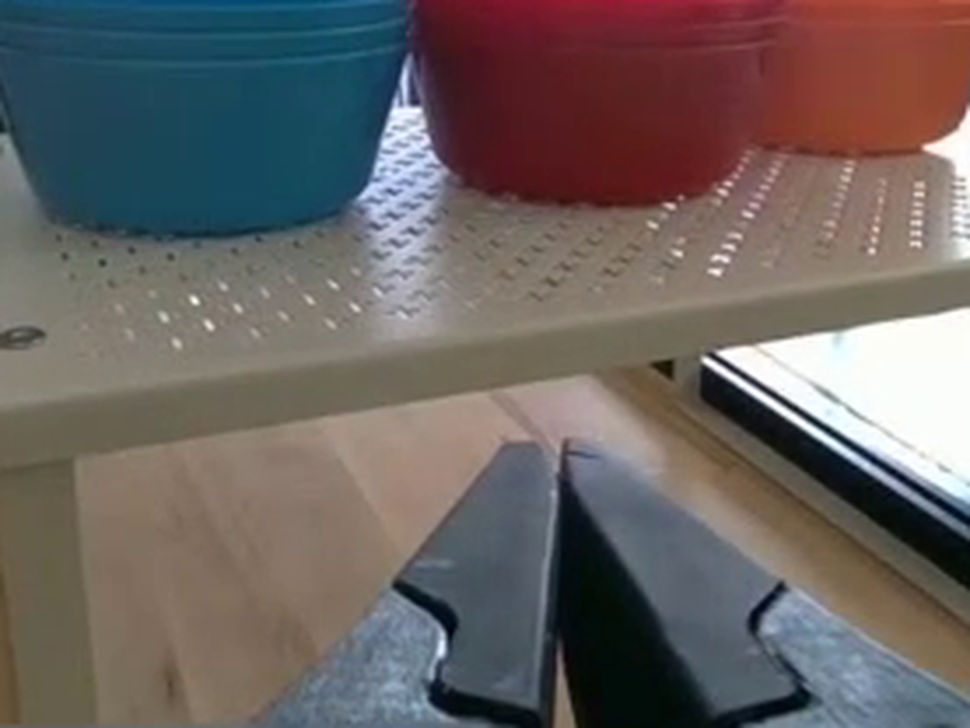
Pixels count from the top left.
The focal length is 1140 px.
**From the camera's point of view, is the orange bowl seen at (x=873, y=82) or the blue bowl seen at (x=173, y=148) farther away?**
The orange bowl is the more distant one.

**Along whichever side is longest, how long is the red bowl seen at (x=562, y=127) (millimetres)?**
Around 93 mm, longest side.

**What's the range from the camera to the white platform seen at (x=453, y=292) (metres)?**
It's about 0.254 m away.

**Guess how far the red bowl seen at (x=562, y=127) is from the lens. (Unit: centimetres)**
The depth is 30.5 cm.

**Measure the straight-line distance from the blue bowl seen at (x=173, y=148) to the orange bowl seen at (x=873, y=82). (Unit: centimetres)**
Estimated: 22.7 cm.

